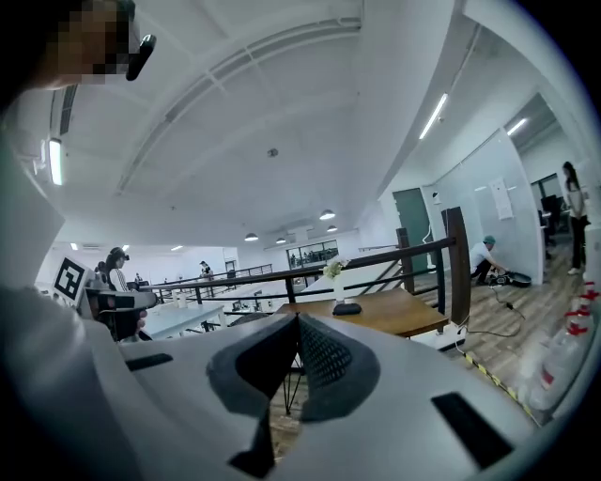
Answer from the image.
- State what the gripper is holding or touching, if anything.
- The gripper doesn't appear to be holding or touching anything.
- How far is the spot located at [347, 307] from me, looking through this camera? [m]
- 0.78 metres, roughly.
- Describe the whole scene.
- A fisheye view shows a bright indoor space with white walls and ceiling, a dark railing, and a wooden table with a small vase of flowers on it. Several people are around the room, including one crouching on the wood-look floor and another standing at the right. Clear plastic bottles with red tops sit at the right edge, and a black-and-white square marker is visible at the left.
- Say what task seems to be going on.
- It isn't clear what the gripper's task is, as it's empty and pointed out over a room with a table and railing.
- Give me the range from the camera to pixel [398, 255]. [m]
- 1.05 metres or so.
